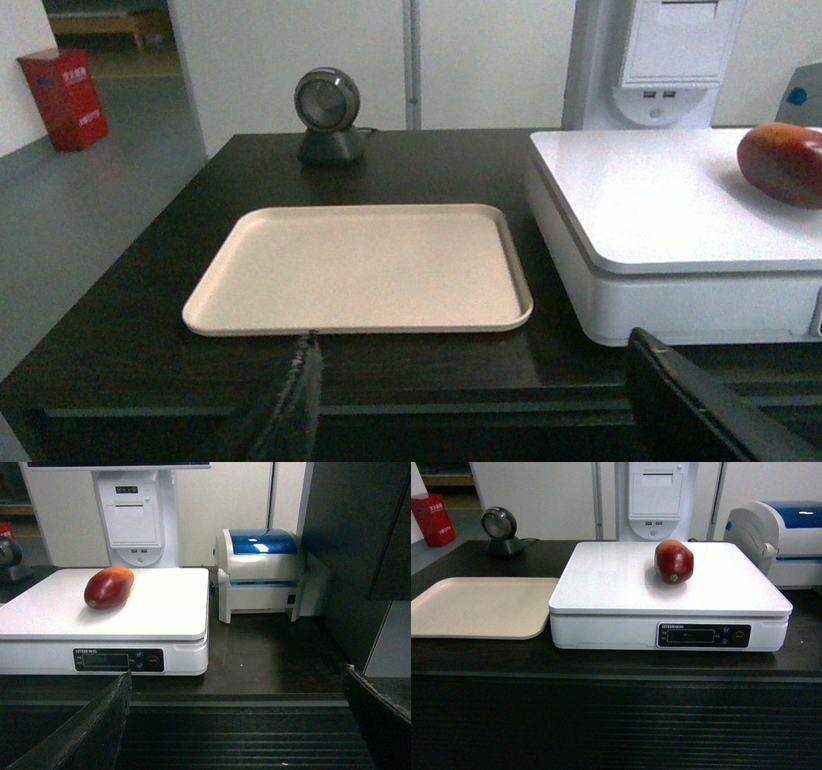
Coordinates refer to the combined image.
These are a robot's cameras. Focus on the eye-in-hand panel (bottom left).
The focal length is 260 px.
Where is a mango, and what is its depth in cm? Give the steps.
Pixel: (108, 587)
Endpoints: (85, 588), (131, 588)
Span in pixels = 131 − 85 = 46 px
Real span ≈ 6.9 cm
Distance = focal length × real span / span in pixels = 260 × 6.9 / 46 = 39.0 cm
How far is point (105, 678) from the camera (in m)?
0.398
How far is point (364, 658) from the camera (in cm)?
39.9
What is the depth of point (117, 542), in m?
0.608
